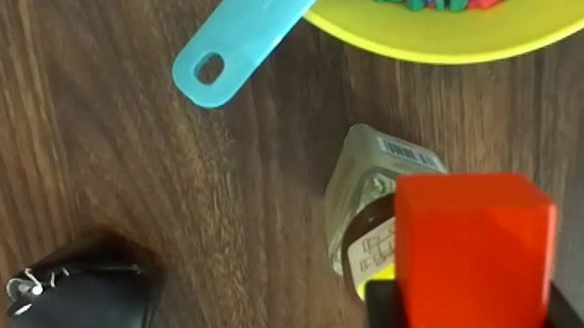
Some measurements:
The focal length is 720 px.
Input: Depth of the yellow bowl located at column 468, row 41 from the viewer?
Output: The yellow bowl located at column 468, row 41 sits about 24.8 cm away.
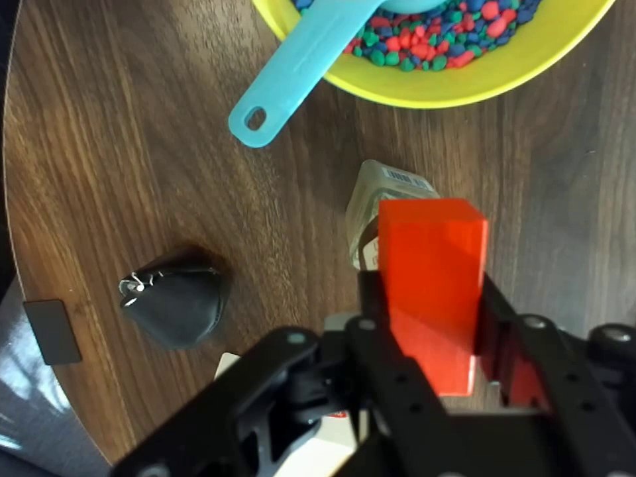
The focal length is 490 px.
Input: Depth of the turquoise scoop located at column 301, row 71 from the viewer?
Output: The turquoise scoop located at column 301, row 71 sits about 20.2 cm away.
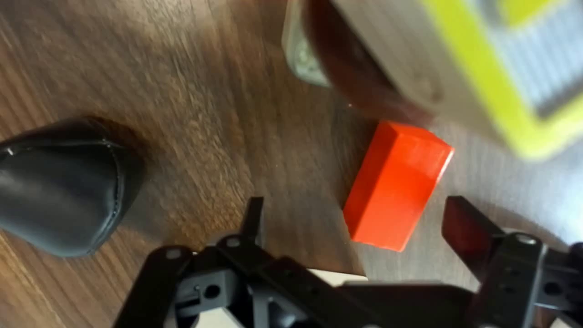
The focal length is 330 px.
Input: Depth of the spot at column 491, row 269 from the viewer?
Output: The spot at column 491, row 269 sits about 9.4 cm away.
